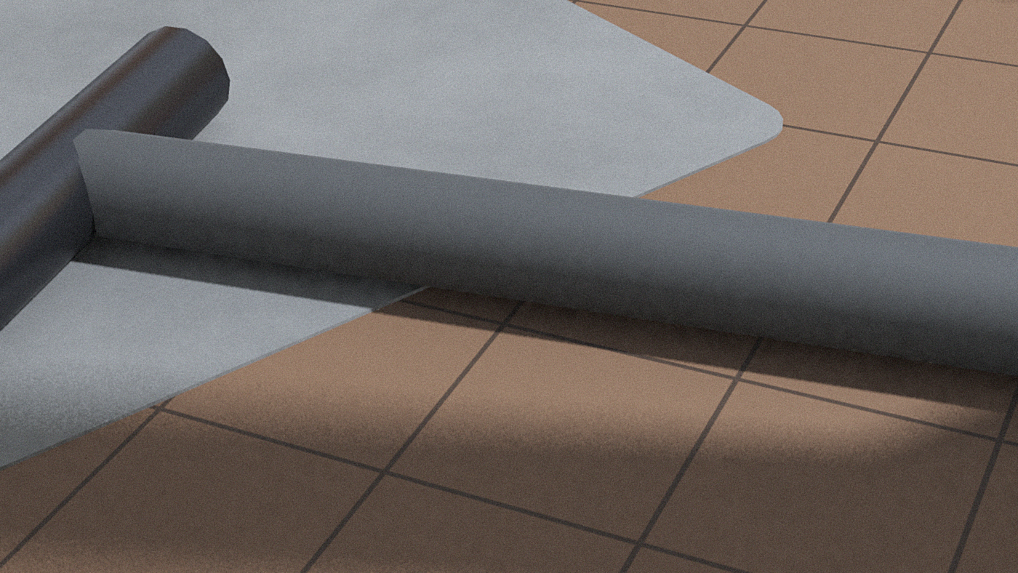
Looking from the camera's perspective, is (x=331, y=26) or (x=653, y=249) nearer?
(x=653, y=249)

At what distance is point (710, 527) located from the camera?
299 mm

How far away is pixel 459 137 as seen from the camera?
42.3 cm

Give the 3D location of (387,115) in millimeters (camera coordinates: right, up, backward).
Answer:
(-32, 44, -435)

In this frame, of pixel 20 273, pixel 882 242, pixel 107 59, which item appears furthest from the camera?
pixel 107 59

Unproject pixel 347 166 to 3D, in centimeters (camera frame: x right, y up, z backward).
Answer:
(-3.5, 2.6, -36.2)

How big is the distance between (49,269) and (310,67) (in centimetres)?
12.1

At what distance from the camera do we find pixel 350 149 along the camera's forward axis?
0.421 metres

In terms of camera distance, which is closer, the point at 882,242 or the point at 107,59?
the point at 882,242

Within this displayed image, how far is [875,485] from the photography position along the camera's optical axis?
1.005ft

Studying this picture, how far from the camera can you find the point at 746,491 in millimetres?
307

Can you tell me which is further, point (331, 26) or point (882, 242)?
point (331, 26)

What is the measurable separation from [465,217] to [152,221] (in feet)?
0.243

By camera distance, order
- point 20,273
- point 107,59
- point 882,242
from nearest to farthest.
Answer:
point 882,242 → point 20,273 → point 107,59

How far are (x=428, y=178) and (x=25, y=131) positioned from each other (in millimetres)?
138

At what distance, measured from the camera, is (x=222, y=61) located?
0.425 meters

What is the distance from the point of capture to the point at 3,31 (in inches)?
19.35

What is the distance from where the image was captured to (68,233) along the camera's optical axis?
1.206 feet

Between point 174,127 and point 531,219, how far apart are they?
10.9 centimetres

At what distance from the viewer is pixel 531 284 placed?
34.6 centimetres

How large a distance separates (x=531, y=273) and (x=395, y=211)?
1.27 inches

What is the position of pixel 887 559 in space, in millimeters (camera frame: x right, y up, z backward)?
(66, -47, -290)

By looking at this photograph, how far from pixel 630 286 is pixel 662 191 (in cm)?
6.5
